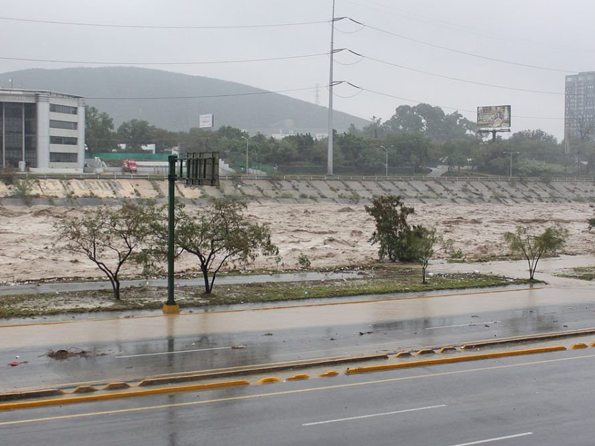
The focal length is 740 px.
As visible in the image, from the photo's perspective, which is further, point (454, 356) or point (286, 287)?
point (286, 287)

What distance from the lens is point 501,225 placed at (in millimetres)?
76293

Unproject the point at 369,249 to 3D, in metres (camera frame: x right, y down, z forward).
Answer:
(5.08, 1.86, 52.52)

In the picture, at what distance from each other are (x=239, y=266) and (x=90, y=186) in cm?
4222

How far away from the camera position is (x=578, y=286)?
34884 mm

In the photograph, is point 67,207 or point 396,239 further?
point 67,207

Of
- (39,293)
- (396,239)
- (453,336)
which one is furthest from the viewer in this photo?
(396,239)

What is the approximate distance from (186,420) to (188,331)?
8798 mm

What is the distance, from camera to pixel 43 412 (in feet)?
46.6

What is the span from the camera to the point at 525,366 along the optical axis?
60.4 ft

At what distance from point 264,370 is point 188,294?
13.0 metres

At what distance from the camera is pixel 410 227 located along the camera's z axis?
4926 cm

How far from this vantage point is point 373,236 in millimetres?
45349

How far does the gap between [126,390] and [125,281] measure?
19.0 m

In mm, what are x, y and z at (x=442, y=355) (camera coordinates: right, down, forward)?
(3820, 3491, 19550)

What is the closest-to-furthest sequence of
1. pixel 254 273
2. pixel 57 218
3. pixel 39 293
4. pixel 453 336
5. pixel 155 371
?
pixel 155 371
pixel 453 336
pixel 39 293
pixel 254 273
pixel 57 218

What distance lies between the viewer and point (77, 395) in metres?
15.2

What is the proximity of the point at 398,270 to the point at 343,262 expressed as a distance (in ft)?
18.9

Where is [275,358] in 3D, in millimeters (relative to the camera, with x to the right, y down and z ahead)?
(-553, 3442, 18779)

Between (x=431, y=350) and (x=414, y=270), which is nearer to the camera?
(x=431, y=350)

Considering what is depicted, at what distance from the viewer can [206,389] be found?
15.9 m

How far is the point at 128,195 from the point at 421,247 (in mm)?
49089

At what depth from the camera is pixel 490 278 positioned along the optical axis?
3636 cm
